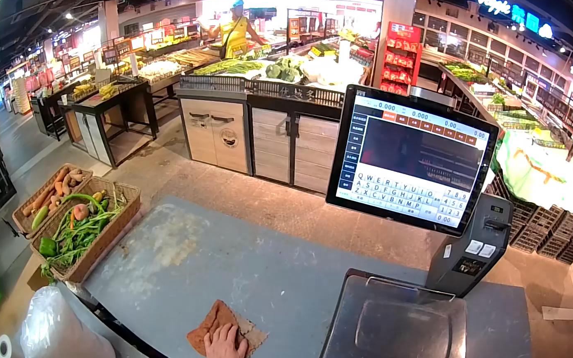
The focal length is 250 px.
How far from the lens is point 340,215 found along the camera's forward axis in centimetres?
191.4

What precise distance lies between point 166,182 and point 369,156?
1.846 m

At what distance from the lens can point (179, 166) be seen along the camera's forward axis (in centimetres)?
237.1

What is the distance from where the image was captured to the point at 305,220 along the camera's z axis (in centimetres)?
187.9

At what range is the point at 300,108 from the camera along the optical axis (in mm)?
1727

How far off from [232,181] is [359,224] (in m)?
1.125

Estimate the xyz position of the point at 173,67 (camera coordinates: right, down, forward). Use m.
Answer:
(-1.468, -1.445, 2.825)

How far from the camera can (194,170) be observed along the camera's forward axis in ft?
7.629

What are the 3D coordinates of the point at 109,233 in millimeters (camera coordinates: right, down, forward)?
(-623, 190, 718)

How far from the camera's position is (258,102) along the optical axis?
182.8 centimetres

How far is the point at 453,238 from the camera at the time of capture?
21.09 inches

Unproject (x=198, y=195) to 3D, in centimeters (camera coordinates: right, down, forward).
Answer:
(-73.4, 13.4, 203.4)

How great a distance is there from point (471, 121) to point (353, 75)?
1604 mm

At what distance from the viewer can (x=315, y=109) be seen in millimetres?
1732

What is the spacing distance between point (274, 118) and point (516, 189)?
6.096ft

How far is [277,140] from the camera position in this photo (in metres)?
1.956

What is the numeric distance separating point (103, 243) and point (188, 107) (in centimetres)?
164.0
